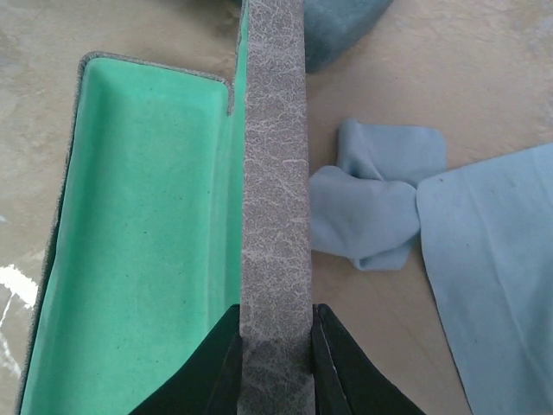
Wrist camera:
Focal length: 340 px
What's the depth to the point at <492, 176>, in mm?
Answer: Somewhere near 197 millimeters.
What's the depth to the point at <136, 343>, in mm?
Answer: Somewhere near 134 millimeters.
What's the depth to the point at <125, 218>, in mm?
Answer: Somewhere near 144 millimeters.
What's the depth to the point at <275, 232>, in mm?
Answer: Somewhere near 78 millimeters.
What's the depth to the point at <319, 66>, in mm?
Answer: Somewhere near 198 millimeters.
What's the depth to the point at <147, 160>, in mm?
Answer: Somewhere near 151 millimeters.
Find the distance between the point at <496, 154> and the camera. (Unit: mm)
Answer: Approximately 201 millimeters.
